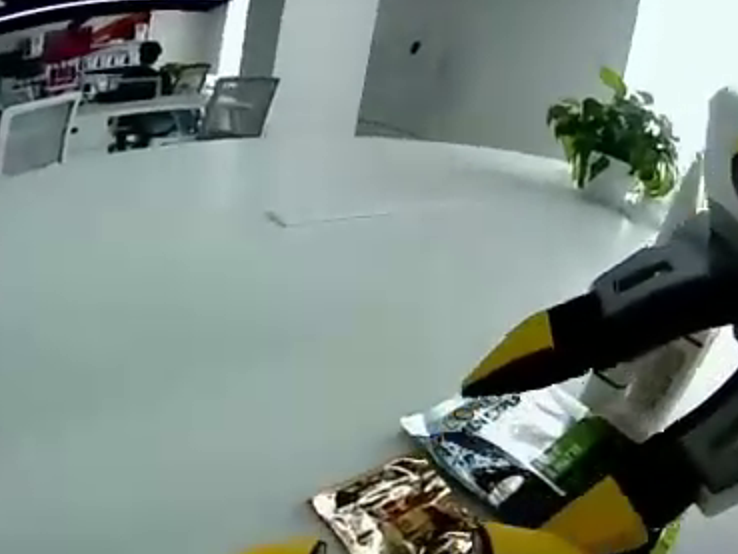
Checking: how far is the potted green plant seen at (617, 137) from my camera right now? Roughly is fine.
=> around 0.86 metres
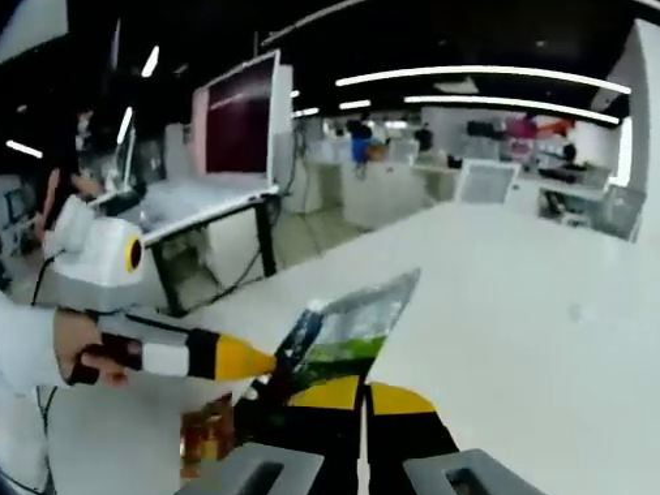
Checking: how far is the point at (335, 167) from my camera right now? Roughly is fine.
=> around 3.21 metres
